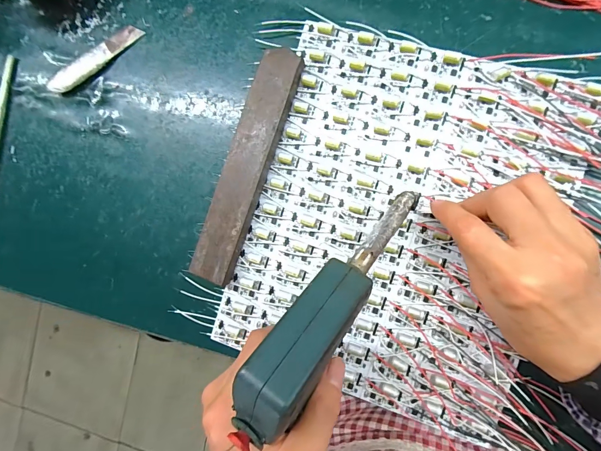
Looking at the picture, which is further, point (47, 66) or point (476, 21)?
point (47, 66)

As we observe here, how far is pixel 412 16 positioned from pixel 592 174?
0.187 metres

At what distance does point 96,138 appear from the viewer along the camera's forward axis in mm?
307

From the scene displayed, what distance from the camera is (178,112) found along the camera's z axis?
295 mm

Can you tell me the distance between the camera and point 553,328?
0.183 m

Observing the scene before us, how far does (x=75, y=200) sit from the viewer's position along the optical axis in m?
0.312

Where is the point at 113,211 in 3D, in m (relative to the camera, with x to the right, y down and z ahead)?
(-0.177, -0.013, 0.308)

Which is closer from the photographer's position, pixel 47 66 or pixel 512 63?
pixel 512 63

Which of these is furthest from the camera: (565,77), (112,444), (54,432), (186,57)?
(54,432)

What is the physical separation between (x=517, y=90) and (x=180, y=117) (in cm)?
28.2

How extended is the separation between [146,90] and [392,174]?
9.26 inches

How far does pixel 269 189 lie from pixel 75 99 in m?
0.209

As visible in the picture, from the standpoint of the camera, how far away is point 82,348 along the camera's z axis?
1.190 m

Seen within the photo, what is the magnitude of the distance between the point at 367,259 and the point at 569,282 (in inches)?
4.18

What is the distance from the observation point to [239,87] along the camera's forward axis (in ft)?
0.935

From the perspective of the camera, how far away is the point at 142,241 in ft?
0.991

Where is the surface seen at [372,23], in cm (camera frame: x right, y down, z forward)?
(6.0, -16.8, 26.9)

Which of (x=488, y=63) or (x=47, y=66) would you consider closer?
(x=488, y=63)

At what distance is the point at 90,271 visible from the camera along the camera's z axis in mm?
311

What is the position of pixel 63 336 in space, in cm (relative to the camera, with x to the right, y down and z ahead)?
(-85.9, 40.2, 117.2)

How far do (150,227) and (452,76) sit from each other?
0.292 metres

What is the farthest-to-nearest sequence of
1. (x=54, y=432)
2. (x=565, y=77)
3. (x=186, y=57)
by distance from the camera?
(x=54, y=432) > (x=186, y=57) > (x=565, y=77)

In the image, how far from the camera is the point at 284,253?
0.921 feet
